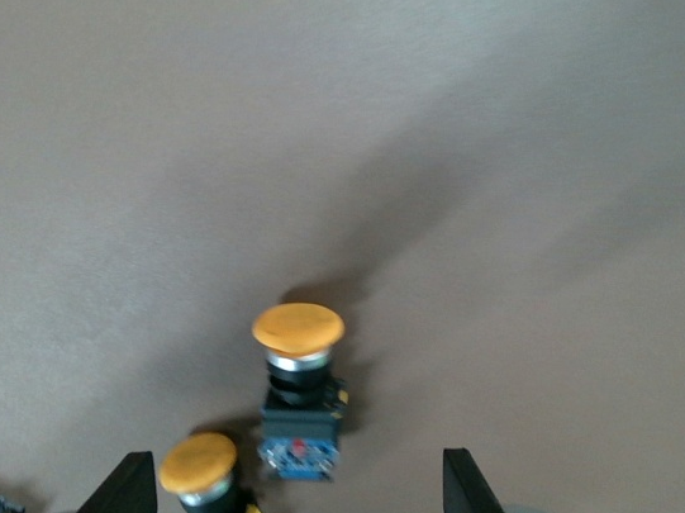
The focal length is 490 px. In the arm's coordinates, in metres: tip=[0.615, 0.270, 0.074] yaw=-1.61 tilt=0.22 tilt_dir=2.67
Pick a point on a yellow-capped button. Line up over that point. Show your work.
Yellow-capped button: at (296, 329)
Where the gripper would land: (317, 377)
Error right in the picture ≈ -0.009 m
Error up in the picture ≈ 0.023 m
Picture right, in the arm's axes = (cos(yaw), sin(yaw)) = (cos(-1.61), sin(-1.61)) = (-0.039, -0.999)
Picture up, in the arm's axes = (-sin(yaw), cos(yaw)) = (0.999, -0.039)
Move = error right × picture right + error up × picture up = -0.009 × (-0.039, -0.999) + 0.023 × (0.999, -0.039) = (0.023, 0.008) m
Target = tip + move = (0.615, 0.270) + (0.023, 0.008) = (0.638, 0.278) m
Length of the move = √(0.023² + 0.008²) = 0.024 m
Already lined up (within 0.02 m)? 0.024 ≥ 0.02, so no
